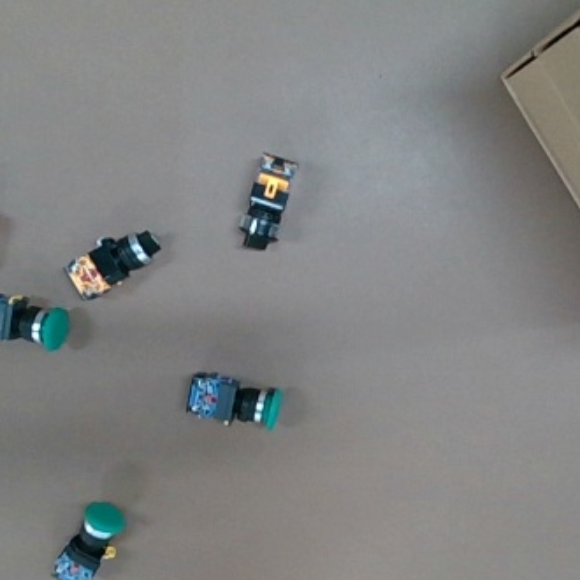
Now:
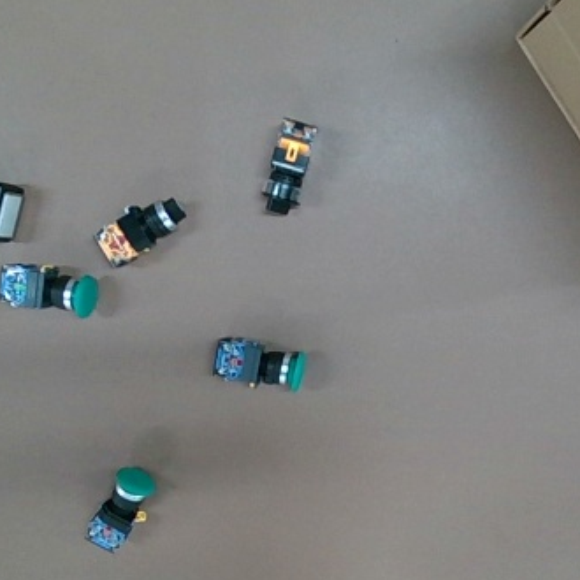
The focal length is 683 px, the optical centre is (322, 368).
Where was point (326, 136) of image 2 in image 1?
[306, 170]
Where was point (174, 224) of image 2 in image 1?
[148, 257]
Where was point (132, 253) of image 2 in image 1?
[104, 286]
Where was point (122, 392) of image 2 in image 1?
[92, 426]
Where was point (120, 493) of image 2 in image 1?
[88, 529]
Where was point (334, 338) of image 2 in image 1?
[311, 375]
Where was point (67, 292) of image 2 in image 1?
[36, 324]
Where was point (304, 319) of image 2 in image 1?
[281, 355]
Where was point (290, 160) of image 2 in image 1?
[269, 196]
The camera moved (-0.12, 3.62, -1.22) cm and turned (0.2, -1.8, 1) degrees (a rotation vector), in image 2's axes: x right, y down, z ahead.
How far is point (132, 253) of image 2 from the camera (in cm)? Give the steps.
Match in image 1: (104, 286)
Lens distortion: small
Without the rotation = (104, 286) rotated by (-0.2, 1.8, -1) degrees = (126, 293)
Disparity in y = 293 - 253 = 40 px
Pixels from centre = 293 - 368 = -75 px
Depth = (focal length * move down - pixels from centre * move ahead) / disparity = (683 * 3.62 - (-75) * (-1.22)) / 40 = (2472.46 - 91.5) / 40 = 2380.96 / 40 = 59.5 cm
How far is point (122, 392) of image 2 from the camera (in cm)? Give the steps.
Match in image 1: (92, 426)
Lens distortion: small
Without the rotation = (92, 426) rotated by (-0.2, 1.8, -1) degrees = (117, 432)
Disparity in y = 432 - 392 = 40 px
Pixels from centre = 432 - 368 = 64 px
Depth = (focal length * move down - pixels from centre * move ahead) / disparity = (683 * 3.62 - 64 * (-1.22)) / 40 = (2472.46 - (-78.08)) / 40 = 2550.54 / 40 = 63.8 cm
